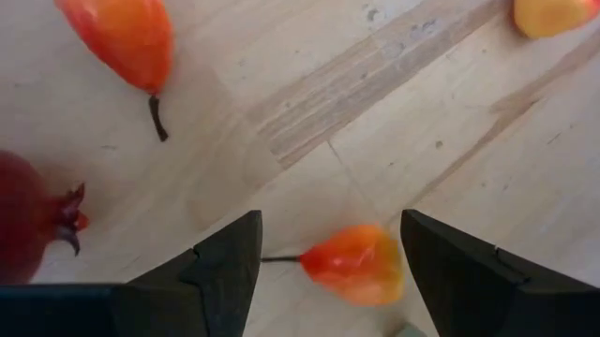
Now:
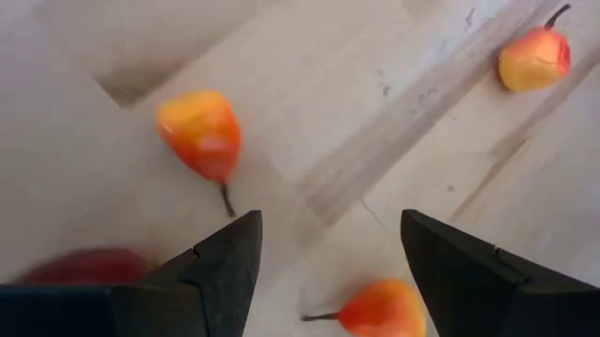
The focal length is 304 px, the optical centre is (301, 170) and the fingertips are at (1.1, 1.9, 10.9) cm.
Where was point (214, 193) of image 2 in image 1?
[140, 104]
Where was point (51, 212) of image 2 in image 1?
out of view
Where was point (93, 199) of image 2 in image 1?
out of view
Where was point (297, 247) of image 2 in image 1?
[247, 186]
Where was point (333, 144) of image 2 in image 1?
[298, 69]
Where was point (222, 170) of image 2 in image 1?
[153, 78]
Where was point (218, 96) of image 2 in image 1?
out of view
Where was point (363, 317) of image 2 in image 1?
[330, 264]
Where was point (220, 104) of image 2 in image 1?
out of view
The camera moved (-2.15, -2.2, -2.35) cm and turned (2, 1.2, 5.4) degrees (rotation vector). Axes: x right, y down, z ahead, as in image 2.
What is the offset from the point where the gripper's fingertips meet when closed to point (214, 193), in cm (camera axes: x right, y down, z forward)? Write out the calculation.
In image 1: (140, 104)
Lens distortion: small
With the camera's turn undone = (140, 104) rotated by (-2, -1.2, -5.4) degrees = (128, 130)
Shift in x = 128 - 214 = -86 px
Pixels from centre = 128 - 301 = -173 px
Depth = (focal length · move right - pixels from centre · move ahead) / shift = (304 · (-2.15) - (-173) · (-2.35)) / (-86) = (-653.6 - 406.55) / (-86) = -1060.15 / (-86) = 12.3 cm
Right of the camera = (x - centre x) · depth / focal length = (214 - 301) · 12.3 / 304 = -3.5 cm
Down from the camera = (y - centre y) · depth / focal length = (193 - 170) · 12.3 / 304 = 0.9 cm
From the fingertips = (right, down, depth) - fingertips = (-3.5, 0.9, 12.3) - (1.1, 1.9, 10.9) = (-4.6, -1.0, 1.4) cm
Between the fingers? no
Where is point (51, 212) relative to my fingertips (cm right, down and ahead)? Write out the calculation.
In image 1: out of view, so can't triangulate
Depth by eye ≈ 10.7 cm
Right of the camera ≈ -9.0 cm
Down from the camera ≈ 1.5 cm
From the fingertips = (right, down, depth) - fingertips = (-9.0, 1.5, 10.7) - (1.1, 1.9, 10.9) = (-10.1, -0.4, -0.2) cm
Between the fingers? no
